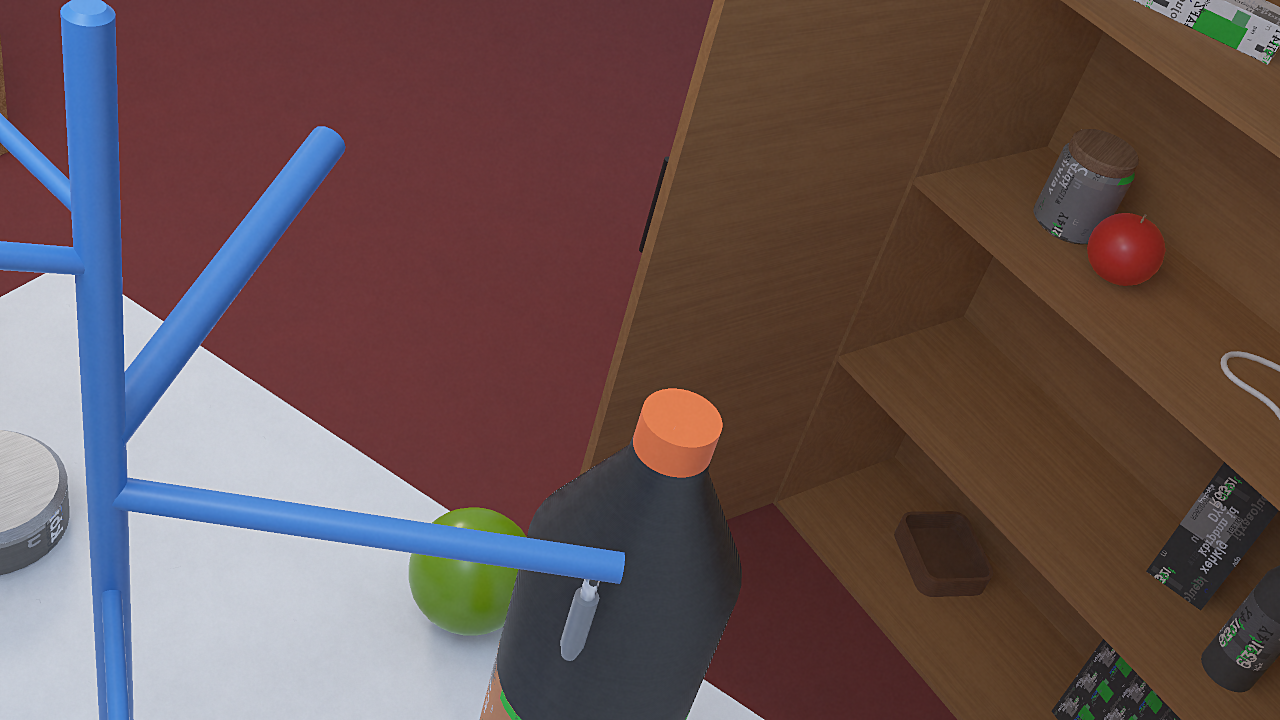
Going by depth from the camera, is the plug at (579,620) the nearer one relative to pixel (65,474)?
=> Yes
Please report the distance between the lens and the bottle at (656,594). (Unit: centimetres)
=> 52.8 centimetres
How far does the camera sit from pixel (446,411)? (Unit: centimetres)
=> 198.0 centimetres
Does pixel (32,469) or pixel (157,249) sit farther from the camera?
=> Pixel (157,249)
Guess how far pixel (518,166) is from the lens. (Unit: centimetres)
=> 245.7 centimetres
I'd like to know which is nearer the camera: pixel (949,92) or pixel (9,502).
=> Pixel (9,502)
